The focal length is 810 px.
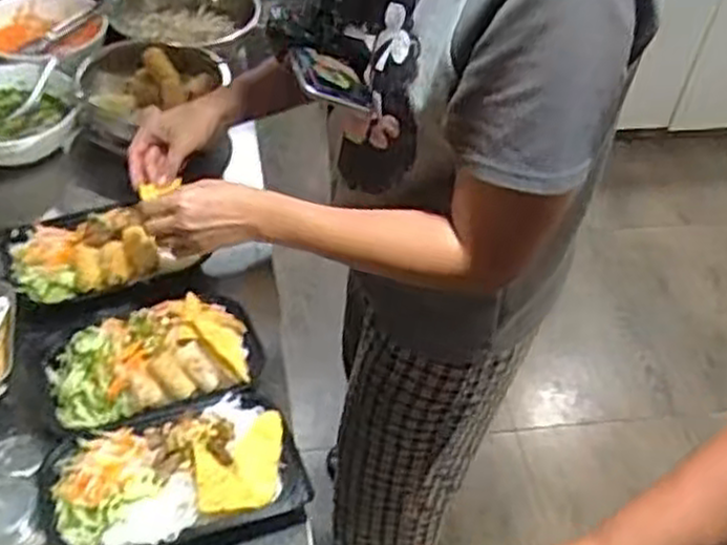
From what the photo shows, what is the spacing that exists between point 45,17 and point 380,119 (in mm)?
739

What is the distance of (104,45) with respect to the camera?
45.20 inches

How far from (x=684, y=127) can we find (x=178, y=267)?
2.31m

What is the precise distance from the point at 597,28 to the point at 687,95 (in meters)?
2.19

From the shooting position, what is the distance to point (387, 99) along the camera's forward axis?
70.3 centimetres

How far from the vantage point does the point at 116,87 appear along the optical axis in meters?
1.08

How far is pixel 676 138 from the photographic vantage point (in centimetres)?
269.2

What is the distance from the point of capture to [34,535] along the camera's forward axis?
702 mm

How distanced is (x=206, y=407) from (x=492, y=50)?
1.345ft

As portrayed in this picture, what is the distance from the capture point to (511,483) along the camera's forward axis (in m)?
1.74

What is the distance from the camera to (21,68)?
1.10 meters

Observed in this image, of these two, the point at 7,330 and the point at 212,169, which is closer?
the point at 7,330

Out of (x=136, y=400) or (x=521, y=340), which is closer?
(x=136, y=400)

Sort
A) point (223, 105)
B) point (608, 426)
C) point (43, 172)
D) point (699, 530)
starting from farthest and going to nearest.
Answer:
point (608, 426)
point (43, 172)
point (223, 105)
point (699, 530)

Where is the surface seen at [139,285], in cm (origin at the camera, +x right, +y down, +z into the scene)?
(-24.1, 1.4, 86.2)

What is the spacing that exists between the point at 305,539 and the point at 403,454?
1.264 feet

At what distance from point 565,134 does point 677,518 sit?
0.888 ft

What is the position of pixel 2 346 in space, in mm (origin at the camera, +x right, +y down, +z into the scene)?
(-371, 75, 820)

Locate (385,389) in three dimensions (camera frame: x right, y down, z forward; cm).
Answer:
(2.7, 14.5, 100.2)

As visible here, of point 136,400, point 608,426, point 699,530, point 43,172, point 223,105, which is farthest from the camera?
point 608,426

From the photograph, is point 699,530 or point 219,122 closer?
point 699,530

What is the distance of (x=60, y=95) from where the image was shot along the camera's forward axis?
1103mm

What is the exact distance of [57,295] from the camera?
86.1 centimetres
